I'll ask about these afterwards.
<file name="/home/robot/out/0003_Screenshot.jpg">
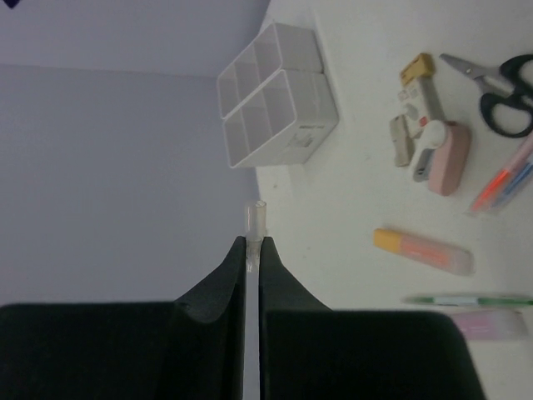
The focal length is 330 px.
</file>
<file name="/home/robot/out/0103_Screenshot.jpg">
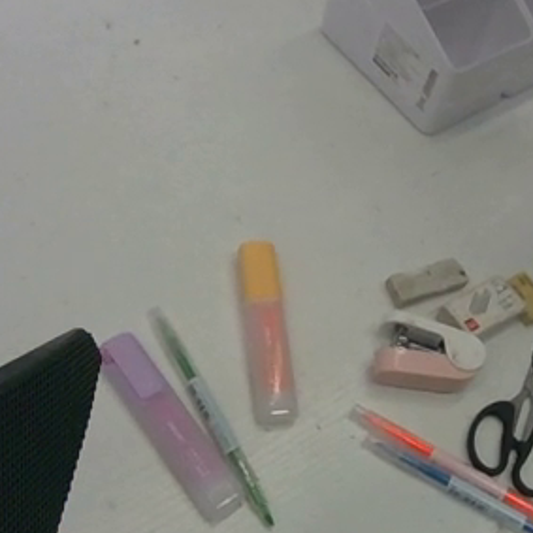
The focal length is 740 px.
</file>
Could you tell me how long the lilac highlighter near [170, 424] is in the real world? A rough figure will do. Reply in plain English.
About 119 mm, I think.
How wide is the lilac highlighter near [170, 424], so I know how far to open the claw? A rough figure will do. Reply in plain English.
Looks like 25 mm.
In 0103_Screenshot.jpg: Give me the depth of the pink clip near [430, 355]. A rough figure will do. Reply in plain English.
443 mm.
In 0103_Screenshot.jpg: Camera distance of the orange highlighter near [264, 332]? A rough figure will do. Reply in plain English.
The depth is 439 mm.
